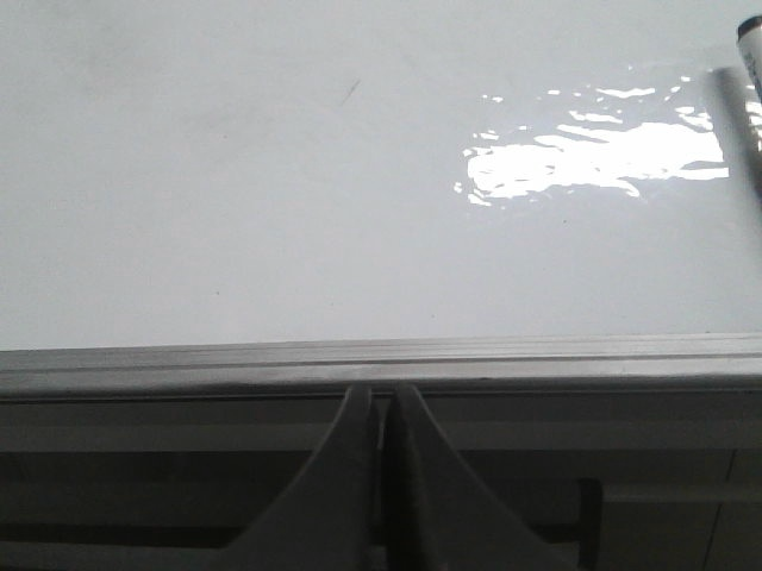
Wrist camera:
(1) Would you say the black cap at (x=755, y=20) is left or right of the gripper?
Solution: Should be right.
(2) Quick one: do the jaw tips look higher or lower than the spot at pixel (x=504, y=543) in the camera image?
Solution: The jaw tips are higher in the camera image.
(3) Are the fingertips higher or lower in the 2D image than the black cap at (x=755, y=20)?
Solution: The fingertips are lower in the 2D image.
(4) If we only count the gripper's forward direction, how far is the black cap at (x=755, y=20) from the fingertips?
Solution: I'd say 18.3 cm.
